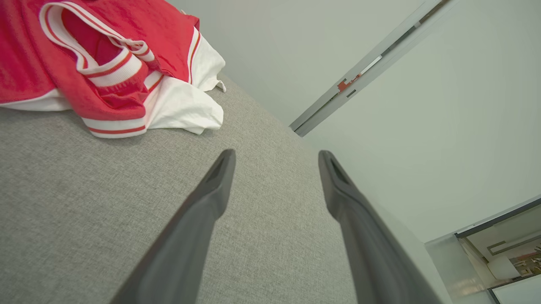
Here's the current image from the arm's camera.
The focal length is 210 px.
Give the depth of the surface at (301, 142) relative to the camera. (in cm) Use a full sentence. Answer: The photo places the surface at (301, 142) at a depth of 45.9 cm.
What's the camera depth reading for the surface at (135, 180) (cm)? Use a full sentence. Answer: The surface at (135, 180) lies at roughly 17.4 cm from the camera.
Which is at less depth: the surface at (204, 150) or the surface at (369, 250)? Use a full sentence. Answer: Between the surface at (369, 250) and the surface at (204, 150), the nearer to the camera turns out to be the surface at (369, 250).
For the log: distance between the surface at (211, 192) and the surface at (301, 142) (cm)? Use a full sentence. Answer: The surface at (211, 192) and the surface at (301, 142) sit about 39.3 cm from each other.
Depth estimate for the surface at (86, 267), please. (in cm) Use a full sentence. Answer: Along the camera's viewing axis, the surface at (86, 267) is 12.6 cm out.
which is nearer, the surface at (112, 164) or the surface at (211, 192)
Use a full sentence. Answer: Looking at the surface at (112, 164) and the surface at (211, 192), what sits nearer the lens is the surface at (211, 192).
how far is it the surface at (86, 267) to the surface at (112, 164)
(in cm) Use a full sentence. Answer: As the crow flies, the surface at (86, 267) to the surface at (112, 164) is 7.8 cm.
